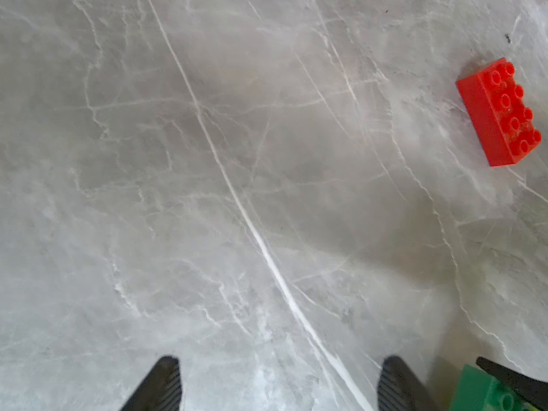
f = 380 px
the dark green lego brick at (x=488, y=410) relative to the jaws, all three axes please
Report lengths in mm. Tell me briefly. Estimate: 115 millimetres right, 116 millimetres down and 65 millimetres forward.
